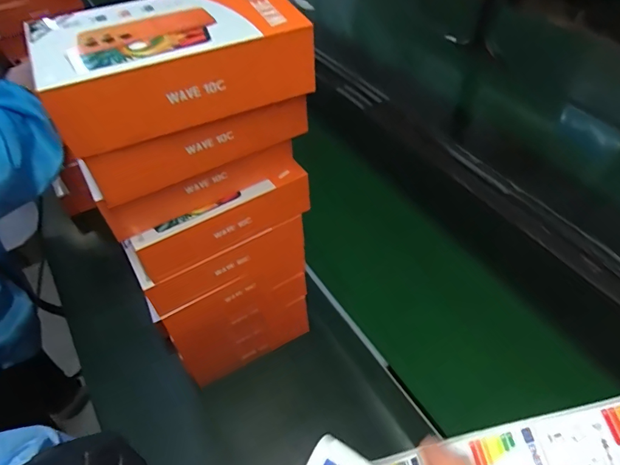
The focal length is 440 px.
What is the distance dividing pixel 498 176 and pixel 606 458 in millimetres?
746

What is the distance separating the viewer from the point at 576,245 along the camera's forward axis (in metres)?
0.822

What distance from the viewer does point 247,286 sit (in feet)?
1.735

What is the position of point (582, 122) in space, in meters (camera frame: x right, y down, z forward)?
(1.408, -0.569, 2.234)

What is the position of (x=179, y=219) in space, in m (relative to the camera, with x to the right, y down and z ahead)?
(-0.124, -0.012, 0.419)

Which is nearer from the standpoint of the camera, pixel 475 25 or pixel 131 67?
pixel 131 67

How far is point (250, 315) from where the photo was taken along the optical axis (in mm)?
575

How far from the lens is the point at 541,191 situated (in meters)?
2.287

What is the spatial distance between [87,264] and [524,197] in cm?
90.6

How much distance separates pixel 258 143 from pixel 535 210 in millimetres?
700

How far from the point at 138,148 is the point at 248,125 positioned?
0.091 m

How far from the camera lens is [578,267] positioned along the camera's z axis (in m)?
0.824

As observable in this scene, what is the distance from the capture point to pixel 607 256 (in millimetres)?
782

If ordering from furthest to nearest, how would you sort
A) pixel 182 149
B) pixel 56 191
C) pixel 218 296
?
pixel 56 191 > pixel 218 296 > pixel 182 149

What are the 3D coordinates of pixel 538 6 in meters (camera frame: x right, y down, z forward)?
(0.975, -0.962, 1.853)

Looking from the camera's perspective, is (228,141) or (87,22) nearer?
(87,22)

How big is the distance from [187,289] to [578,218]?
228.5cm

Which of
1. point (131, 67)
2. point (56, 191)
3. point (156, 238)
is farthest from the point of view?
point (56, 191)

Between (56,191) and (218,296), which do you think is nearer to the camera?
(218,296)

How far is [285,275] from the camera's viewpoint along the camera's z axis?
56.3 centimetres

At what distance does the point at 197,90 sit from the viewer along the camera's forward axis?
316 millimetres

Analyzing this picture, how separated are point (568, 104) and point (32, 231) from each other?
7.539 ft

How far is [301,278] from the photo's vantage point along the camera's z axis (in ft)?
1.934
